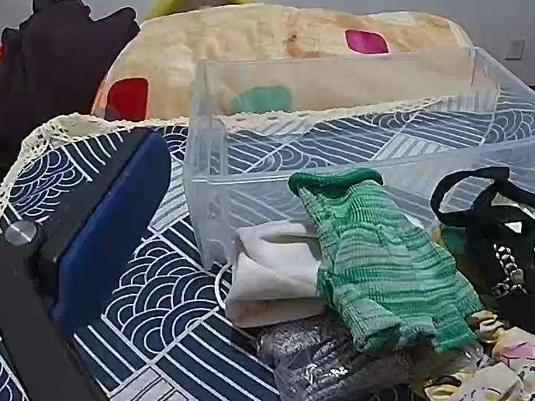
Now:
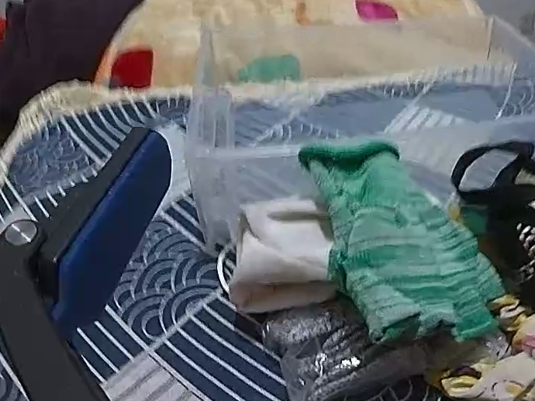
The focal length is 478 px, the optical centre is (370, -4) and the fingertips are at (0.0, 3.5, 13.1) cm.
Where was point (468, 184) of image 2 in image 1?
[447, 207]
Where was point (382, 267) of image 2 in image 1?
[365, 283]
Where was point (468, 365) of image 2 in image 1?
[449, 375]
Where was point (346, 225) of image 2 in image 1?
[333, 245]
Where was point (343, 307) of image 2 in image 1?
[331, 321]
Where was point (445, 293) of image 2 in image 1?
[425, 307]
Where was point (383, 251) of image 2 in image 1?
[367, 269]
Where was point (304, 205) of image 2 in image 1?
[294, 228]
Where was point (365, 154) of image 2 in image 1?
[350, 181]
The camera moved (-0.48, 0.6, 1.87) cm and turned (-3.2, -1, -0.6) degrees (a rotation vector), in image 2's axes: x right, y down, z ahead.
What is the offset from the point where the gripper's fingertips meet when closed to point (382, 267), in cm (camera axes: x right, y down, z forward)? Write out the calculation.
Same point in image 1: (365, 283)
Lens distortion: too large to triangulate
Depth ≈ 16.5 cm
Right of the camera ≈ 0.5 cm
Down from the camera ≈ 10.6 cm
From the fingertips = (right, down, depth) − fingertips = (0.5, 10.6, 16.5) − (0.0, 3.5, 13.1) = (0.5, 7.1, 3.4) cm
Is that point where the fingertips would close? no
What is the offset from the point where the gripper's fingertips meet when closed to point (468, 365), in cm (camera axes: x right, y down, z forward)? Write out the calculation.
Same point in image 1: (449, 375)
Lens distortion: too large to triangulate
Depth ≈ 16.0 cm
Right of the camera ≈ 4.3 cm
Down from the camera ≈ 16.2 cm
From the fingertips = (right, down, depth) − fingertips = (4.3, 16.2, 16.0) − (0.0, 3.5, 13.1) = (4.3, 12.7, 2.9) cm
Is that point where the fingertips would close? no
